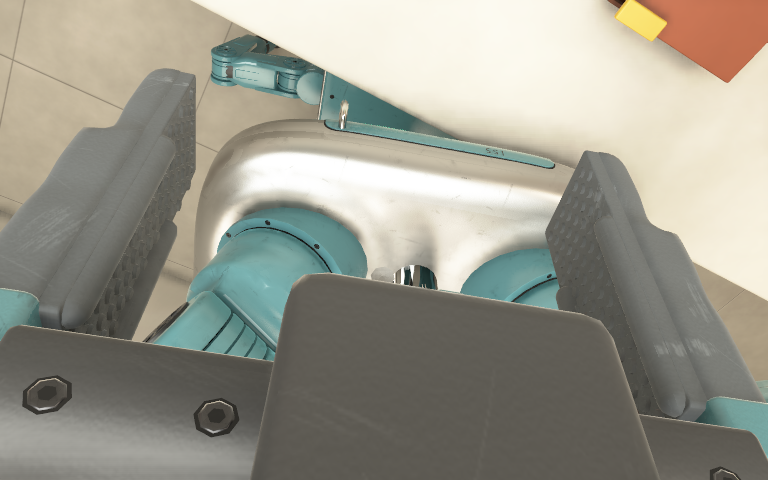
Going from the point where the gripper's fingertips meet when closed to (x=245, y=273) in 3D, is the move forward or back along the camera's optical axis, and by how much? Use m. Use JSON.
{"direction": "forward", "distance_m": 0.402}

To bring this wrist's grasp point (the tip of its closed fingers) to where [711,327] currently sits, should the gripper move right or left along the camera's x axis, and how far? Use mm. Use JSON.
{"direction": "right", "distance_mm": 58}

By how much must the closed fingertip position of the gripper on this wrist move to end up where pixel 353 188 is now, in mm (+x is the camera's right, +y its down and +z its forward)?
(-31, -31, 461)

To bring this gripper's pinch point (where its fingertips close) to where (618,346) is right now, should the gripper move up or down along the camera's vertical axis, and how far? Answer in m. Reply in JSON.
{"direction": "down", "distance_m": 0.041}

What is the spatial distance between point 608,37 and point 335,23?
270mm

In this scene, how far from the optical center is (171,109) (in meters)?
0.129

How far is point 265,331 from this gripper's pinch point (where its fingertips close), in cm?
43.0

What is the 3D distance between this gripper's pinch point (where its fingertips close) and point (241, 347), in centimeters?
39.0

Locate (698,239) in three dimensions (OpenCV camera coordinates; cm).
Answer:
(39.1, -0.1, 76.6)

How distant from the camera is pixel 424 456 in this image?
4.4 centimetres

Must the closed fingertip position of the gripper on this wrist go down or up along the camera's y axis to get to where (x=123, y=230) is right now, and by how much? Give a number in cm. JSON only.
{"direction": "down", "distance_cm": 1.9}

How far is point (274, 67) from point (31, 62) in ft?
2.113

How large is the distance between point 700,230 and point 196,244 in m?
0.601

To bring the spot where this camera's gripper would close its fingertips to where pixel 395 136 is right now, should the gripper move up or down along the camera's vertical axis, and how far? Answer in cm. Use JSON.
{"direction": "up", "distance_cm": 8.7}

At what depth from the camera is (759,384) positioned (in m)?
0.426

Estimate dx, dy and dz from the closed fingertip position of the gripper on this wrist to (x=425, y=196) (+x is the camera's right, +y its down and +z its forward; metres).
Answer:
(0.042, -0.024, 0.468)

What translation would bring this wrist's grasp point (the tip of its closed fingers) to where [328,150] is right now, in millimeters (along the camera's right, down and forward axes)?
(-55, -68, 450)

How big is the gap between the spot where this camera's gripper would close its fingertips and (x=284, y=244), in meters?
0.447

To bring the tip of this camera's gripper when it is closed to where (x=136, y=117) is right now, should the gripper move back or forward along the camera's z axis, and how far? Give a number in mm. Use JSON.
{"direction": "back", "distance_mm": 33}

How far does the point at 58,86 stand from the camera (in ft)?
4.673
